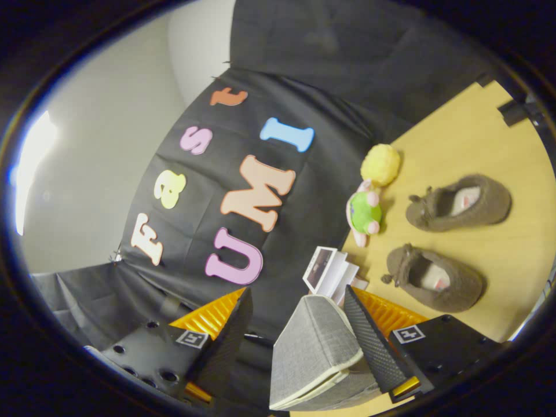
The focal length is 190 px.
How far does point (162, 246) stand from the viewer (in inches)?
43.72

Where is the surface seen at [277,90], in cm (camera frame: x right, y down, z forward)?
(-3.0, -92.6, 106.4)

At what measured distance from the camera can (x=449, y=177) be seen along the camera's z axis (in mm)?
281

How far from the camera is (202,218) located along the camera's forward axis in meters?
1.073

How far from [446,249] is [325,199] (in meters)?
0.770

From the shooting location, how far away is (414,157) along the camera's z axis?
0.464 meters

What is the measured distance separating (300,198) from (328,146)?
0.375 metres

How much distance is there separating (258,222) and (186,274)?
0.643m

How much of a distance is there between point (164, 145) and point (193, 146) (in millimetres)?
310

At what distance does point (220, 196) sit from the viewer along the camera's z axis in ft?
3.501

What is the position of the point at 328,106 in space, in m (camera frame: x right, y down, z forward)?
(0.291, -0.737, 1.000)

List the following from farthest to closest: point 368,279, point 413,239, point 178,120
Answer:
point 178,120, point 368,279, point 413,239

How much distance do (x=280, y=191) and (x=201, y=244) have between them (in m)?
0.590

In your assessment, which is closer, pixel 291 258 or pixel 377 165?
pixel 377 165

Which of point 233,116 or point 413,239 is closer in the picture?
point 413,239

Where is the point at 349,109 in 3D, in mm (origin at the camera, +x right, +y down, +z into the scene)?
(432, -733, 996)

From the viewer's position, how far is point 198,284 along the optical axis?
3.458 ft

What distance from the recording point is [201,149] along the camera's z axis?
1112 mm

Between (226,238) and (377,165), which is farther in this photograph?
(226,238)

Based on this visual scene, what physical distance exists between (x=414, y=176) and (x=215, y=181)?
99.8 centimetres

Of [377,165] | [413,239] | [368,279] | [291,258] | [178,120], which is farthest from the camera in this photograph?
[178,120]

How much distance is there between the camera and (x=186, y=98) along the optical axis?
5.433 ft

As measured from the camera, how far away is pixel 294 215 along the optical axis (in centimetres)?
100.2
